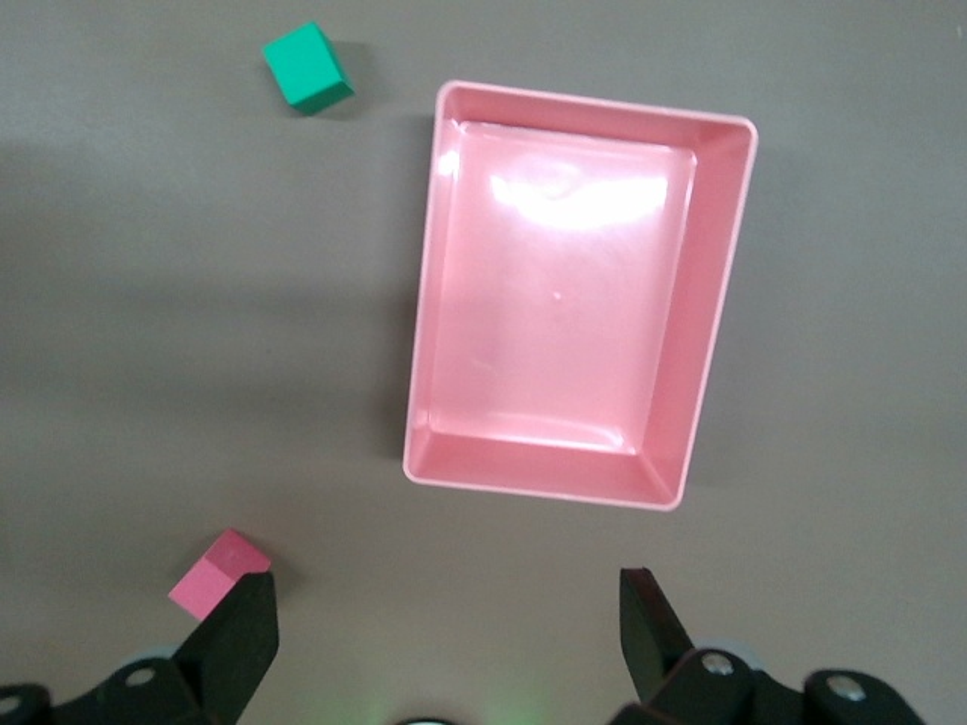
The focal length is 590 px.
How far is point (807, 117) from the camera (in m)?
0.518
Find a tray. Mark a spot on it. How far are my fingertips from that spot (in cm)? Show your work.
Where the fingertips would meet: pixel (448, 577), depth ≈ 16.4 cm
Tray: pixel (713, 296), depth ≈ 47.3 cm
Ahead = object depth - fingertip depth = 47.3 - 16.4 = 30.9 cm
Right of the fingertips ≈ 19.5 cm
Down from the fingertips ≈ -11.5 cm
Straight-line distance = √(ahead² + right² + down²) = √(30.9² + 19.5² + (-11.5)²) = 38.3 cm
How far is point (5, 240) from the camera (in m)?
0.550
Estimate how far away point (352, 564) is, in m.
0.630
